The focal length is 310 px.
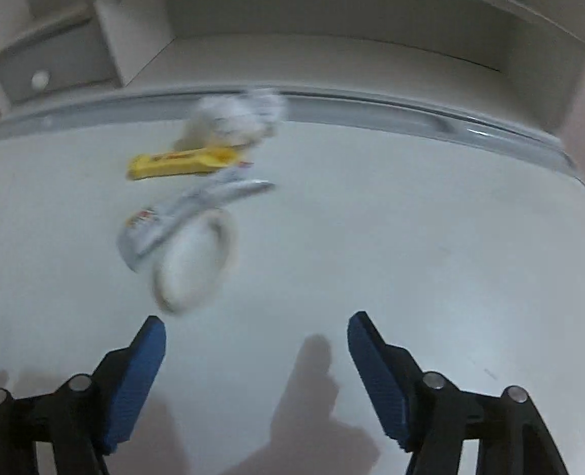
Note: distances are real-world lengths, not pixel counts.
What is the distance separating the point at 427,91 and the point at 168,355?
0.311 m

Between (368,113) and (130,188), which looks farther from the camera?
(368,113)

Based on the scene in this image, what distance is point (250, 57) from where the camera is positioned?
11.83 inches

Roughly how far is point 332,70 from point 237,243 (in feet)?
0.712

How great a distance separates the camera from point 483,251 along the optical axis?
0.165 m

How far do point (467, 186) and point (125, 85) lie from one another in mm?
340

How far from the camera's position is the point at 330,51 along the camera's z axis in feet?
1.022

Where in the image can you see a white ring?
[195,265]

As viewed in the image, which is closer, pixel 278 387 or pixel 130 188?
pixel 278 387

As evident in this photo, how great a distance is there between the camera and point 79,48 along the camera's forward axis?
23.9 centimetres

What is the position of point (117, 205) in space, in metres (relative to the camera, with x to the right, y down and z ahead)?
(-0.115, -0.022, 0.182)

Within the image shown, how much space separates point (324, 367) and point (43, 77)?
0.432 meters

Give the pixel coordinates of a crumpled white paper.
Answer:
(241, 115)

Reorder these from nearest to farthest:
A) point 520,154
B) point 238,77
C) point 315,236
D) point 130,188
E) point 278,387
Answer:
point 278,387 < point 315,236 < point 130,188 < point 520,154 < point 238,77

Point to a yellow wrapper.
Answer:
(180, 163)

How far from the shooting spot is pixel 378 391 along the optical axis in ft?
0.277

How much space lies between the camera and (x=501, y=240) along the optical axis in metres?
0.169

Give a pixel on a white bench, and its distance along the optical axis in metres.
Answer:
(408, 240), 0.169 metres

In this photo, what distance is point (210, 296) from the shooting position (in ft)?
0.489

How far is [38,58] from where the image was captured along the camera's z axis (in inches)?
9.41

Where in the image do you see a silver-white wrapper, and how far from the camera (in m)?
(180,219), 0.175 m

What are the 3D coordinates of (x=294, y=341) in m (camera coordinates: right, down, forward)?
(0.001, 0.047, 0.137)
